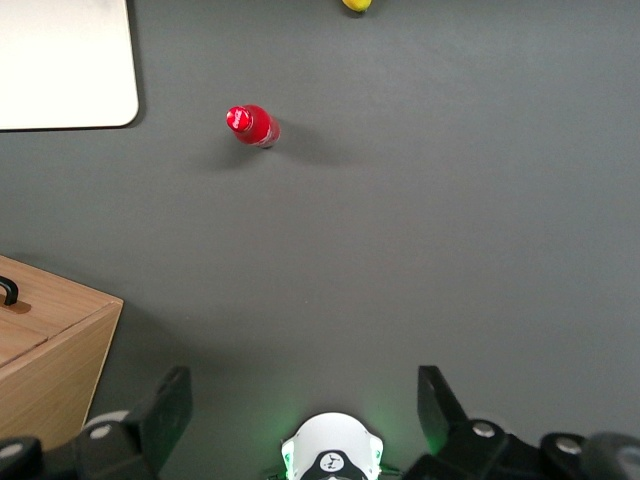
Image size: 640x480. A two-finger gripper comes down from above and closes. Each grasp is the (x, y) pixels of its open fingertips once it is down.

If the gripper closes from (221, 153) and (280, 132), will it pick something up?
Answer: No

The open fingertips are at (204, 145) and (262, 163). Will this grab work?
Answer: No

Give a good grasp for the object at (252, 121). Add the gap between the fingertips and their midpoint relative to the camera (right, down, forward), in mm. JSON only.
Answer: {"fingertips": [[240, 96], [253, 146]], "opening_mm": 63, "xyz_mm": [-98, -151, 486]}

